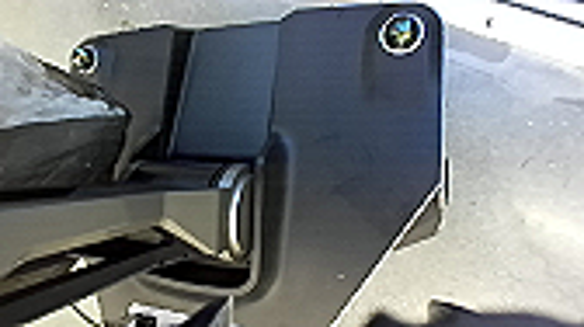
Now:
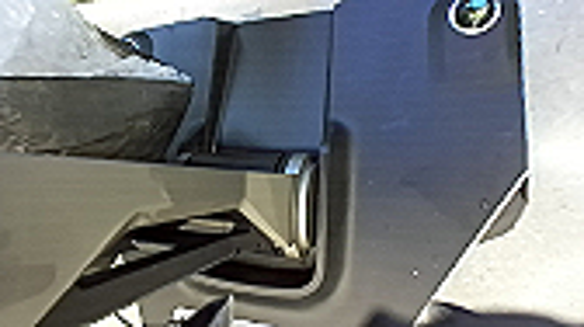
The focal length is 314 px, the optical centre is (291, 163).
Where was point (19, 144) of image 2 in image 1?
out of view
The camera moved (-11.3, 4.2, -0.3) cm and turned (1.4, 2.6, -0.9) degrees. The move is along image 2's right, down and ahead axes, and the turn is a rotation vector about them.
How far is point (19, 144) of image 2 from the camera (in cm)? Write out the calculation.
Same point in image 1: out of view, so can't triangulate
Estimated depth: about 24.5 cm
